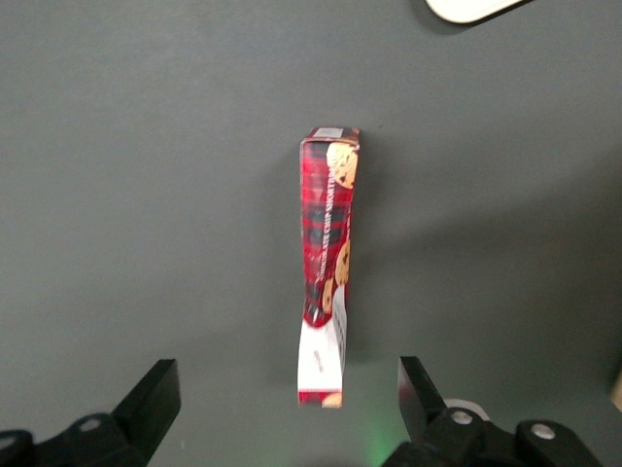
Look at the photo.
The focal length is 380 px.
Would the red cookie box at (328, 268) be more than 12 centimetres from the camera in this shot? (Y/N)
Y

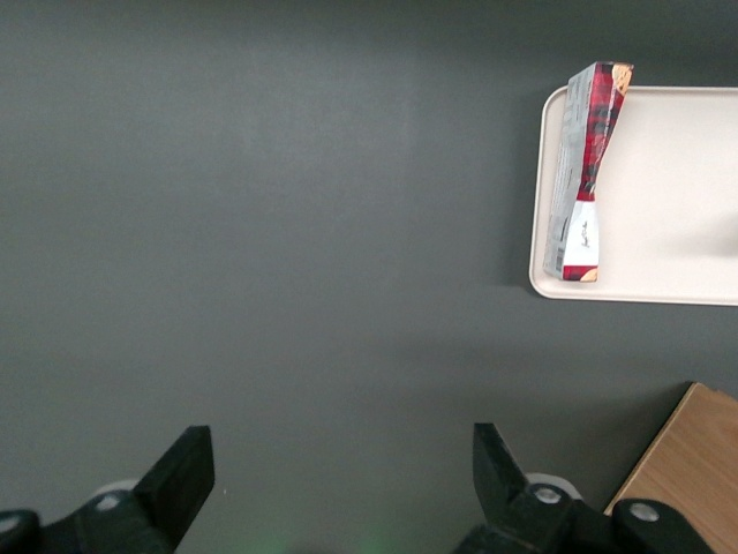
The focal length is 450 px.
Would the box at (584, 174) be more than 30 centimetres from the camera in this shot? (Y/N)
Y

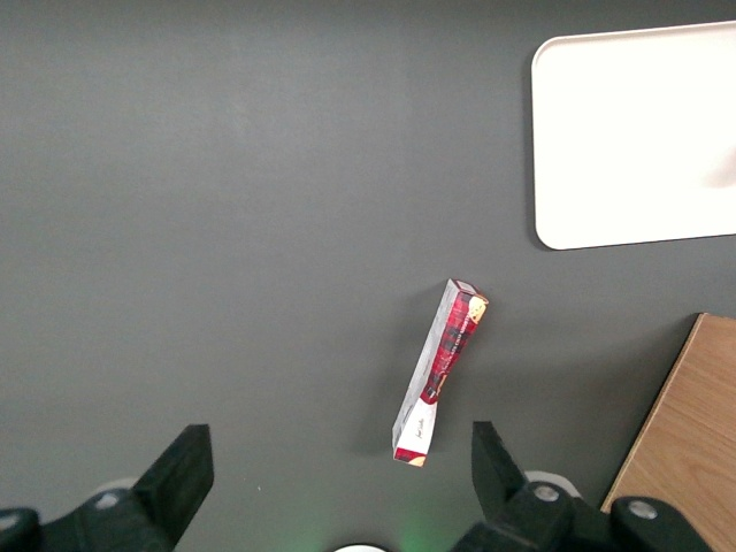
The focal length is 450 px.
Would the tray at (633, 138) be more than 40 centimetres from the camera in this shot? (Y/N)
Y

